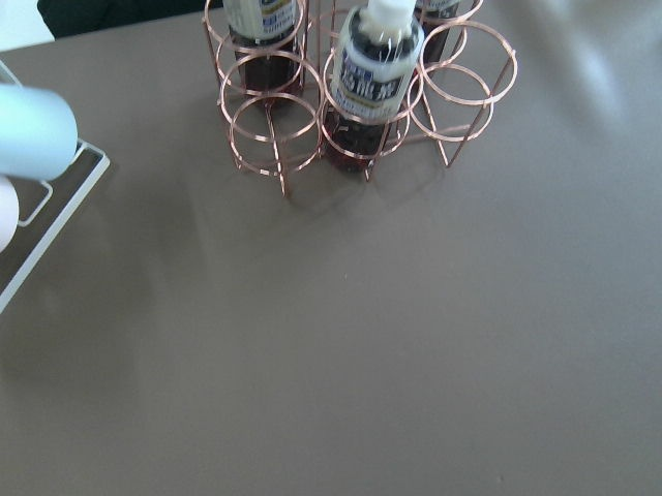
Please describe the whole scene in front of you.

A copper-coloured wire holder with round slots stands near the top of a plain grey surface, with dark bottles bearing pale labels in some of its slots. At the left edge there is a pale blue rounded object beside a white-edged frame or tray. Most of the surface in the foreground is empty.

Say the depth of the spot at <115, 268>.

43.4 centimetres

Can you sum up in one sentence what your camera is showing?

A copper-coloured wire rack holding a few labelled bottles stands on a grey surface, with a pale blue rounded object and a white-edged item at the left.

Which is nearer to the camera, would you say: the spot at <333, 25> or the spot at <408, 58>?

the spot at <408, 58>

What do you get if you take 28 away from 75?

47

The bottle near <378, 72> from the spot at <408, 58>, distance?

2.2 centimetres

Depth of the bottle near <378, 72> from the viewer?

33.0 centimetres

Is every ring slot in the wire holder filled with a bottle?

No, some are empty.

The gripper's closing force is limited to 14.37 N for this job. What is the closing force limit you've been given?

14.37 N

